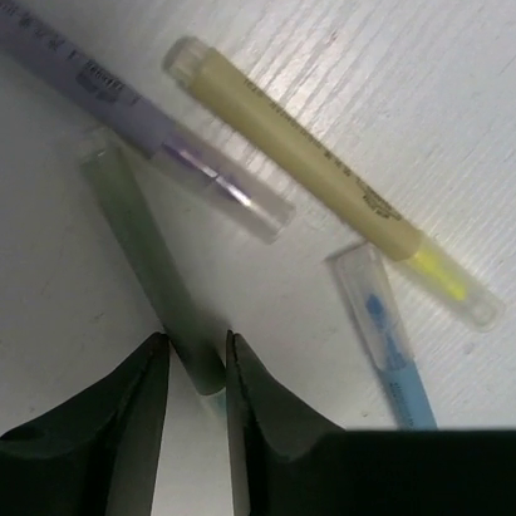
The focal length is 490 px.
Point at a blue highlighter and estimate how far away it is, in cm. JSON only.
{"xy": [386, 337], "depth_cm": 15.3}
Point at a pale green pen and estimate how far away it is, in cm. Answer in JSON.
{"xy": [147, 261], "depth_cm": 13.5}
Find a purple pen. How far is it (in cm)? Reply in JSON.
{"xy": [65, 69], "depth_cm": 11.3}
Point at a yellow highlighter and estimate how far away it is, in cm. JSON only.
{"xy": [317, 167], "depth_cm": 12.7}
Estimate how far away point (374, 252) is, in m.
0.143
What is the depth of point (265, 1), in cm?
11.6
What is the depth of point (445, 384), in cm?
16.8
